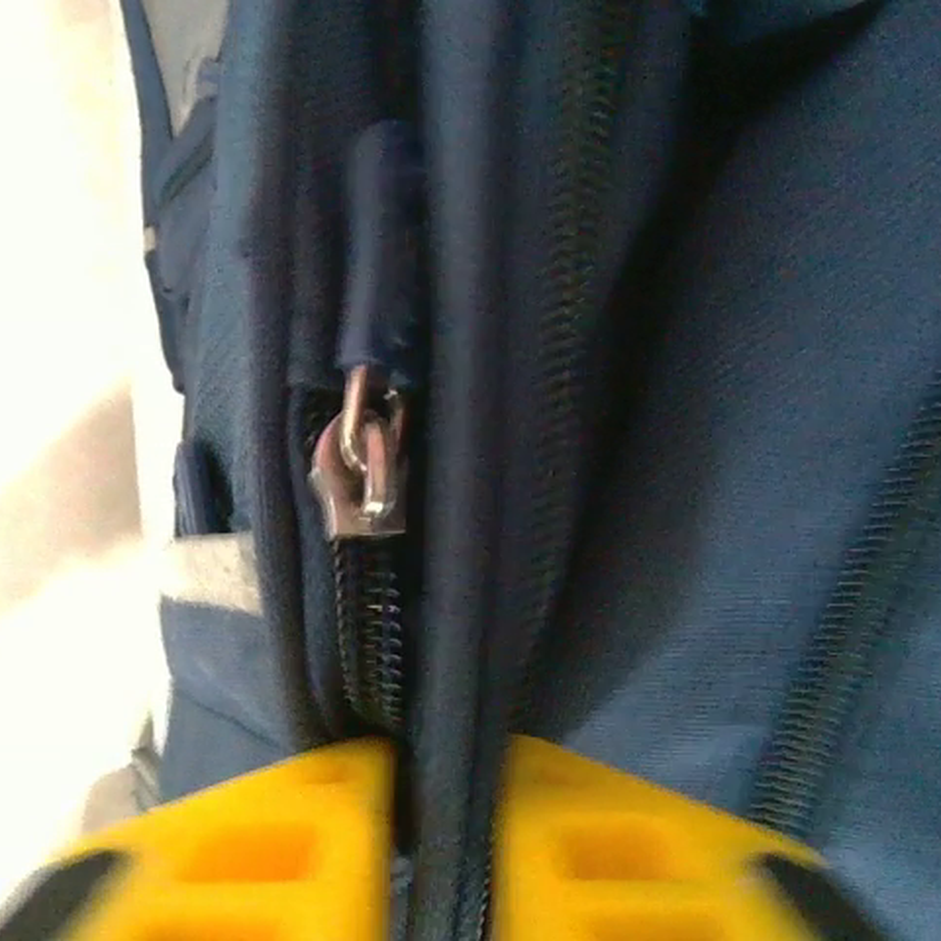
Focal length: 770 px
Input: How far are the gripper fingertips from the zipper seen at (x=883, y=559)?
Output: Around 6.4 centimeters to the zipper seen at (x=883, y=559).
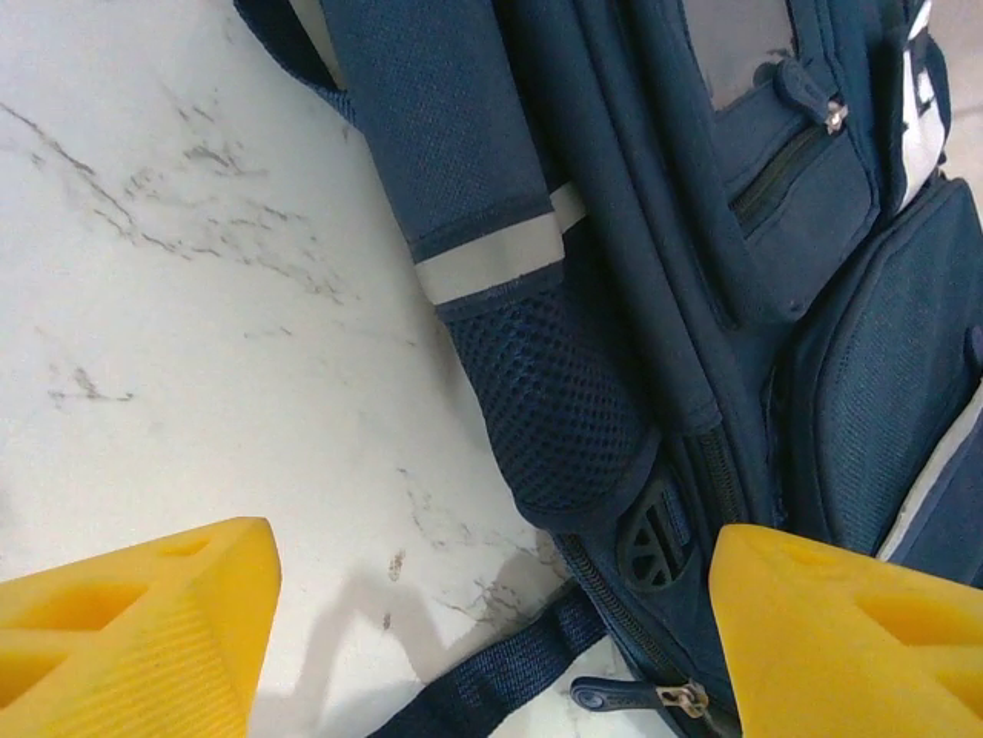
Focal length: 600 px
Input: How far are the gripper fingertips from the navy strap seen at (x=463, y=706)?
Output: Around 11.5 centimeters to the navy strap seen at (x=463, y=706).
